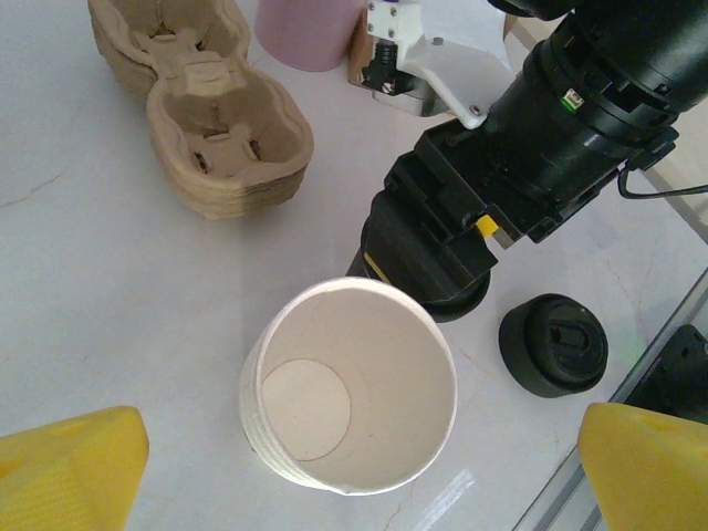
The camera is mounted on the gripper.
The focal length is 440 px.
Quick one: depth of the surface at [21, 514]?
62 millimeters.
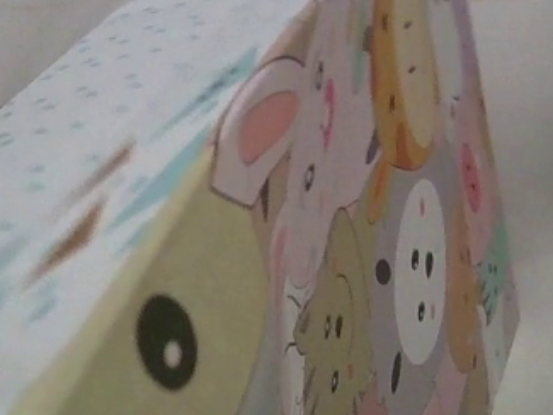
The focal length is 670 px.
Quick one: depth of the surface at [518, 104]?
379 millimeters.
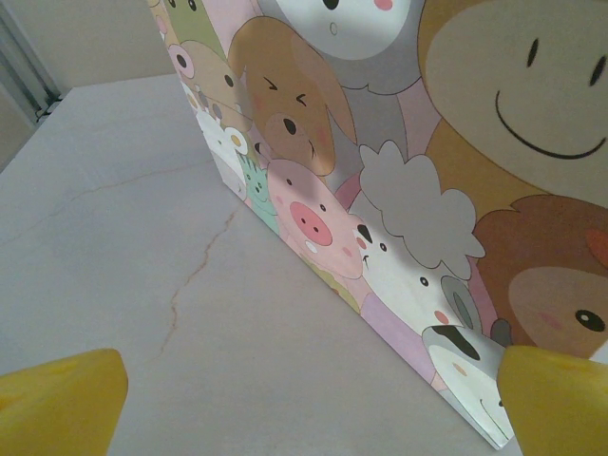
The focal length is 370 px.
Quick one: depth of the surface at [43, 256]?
231 millimeters.
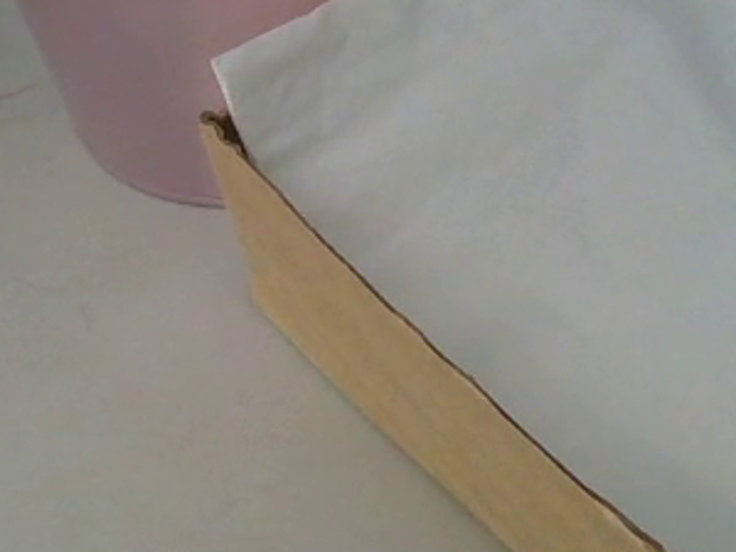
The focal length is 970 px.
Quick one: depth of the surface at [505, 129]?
167 millimeters.
